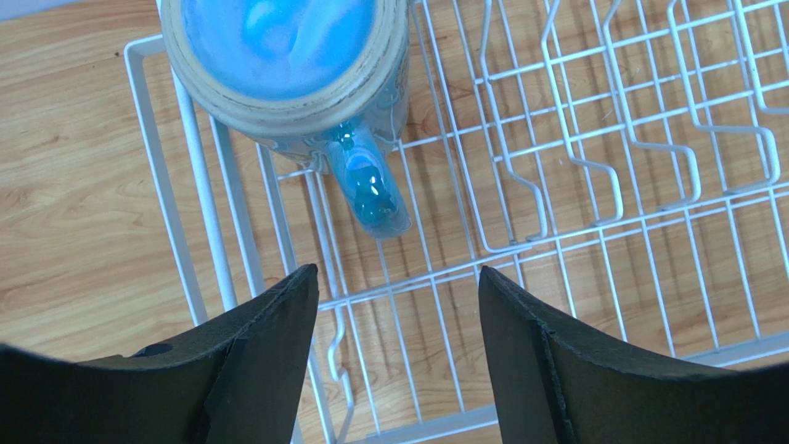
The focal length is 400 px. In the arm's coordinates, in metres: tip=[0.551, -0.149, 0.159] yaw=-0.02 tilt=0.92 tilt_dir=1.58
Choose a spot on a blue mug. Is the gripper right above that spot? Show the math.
Blue mug: pixel (291, 65)
Spot straight below the gripper: (405, 261)
Gap right in the image ≈ -0.035 m
Gap up in the image ≈ 0.070 m
Image right, in the arm's axes = (cos(yaw), sin(yaw)) = (cos(-0.02), sin(-0.02)) = (1.000, -0.020)
Image up, in the arm's axes = (-sin(yaw), cos(yaw)) = (0.020, 1.000)
Move = gap right × image right + gap up × image up = -0.035 × (1.000, -0.020) + 0.070 × (0.020, 1.000) = (-0.034, 0.071) m
Target = tip + move = (0.551, -0.149) + (-0.034, 0.071) = (0.517, -0.078) m
Length of the move = √((-0.034)² + 0.071²) = 0.079 m
Lined up (within 0.02 m)? 0.079 ≥ 0.02, so no
